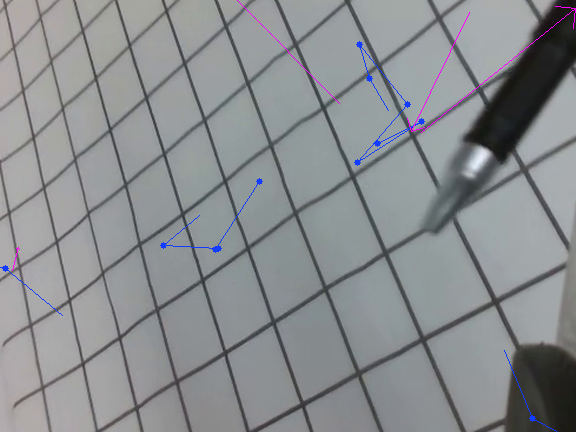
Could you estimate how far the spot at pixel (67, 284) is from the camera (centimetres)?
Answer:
59.6 cm
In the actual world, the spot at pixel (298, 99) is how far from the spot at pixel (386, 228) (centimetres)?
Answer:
11.6 cm
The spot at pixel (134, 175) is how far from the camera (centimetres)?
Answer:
56.8 cm
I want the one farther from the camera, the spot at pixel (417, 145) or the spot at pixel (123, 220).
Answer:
the spot at pixel (123, 220)
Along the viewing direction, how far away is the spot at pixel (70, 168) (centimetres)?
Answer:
62.3 cm
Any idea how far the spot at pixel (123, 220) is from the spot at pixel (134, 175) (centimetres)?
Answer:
3.7 cm
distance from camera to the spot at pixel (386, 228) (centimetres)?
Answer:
41.9 cm
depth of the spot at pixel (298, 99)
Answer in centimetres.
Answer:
47.8 cm
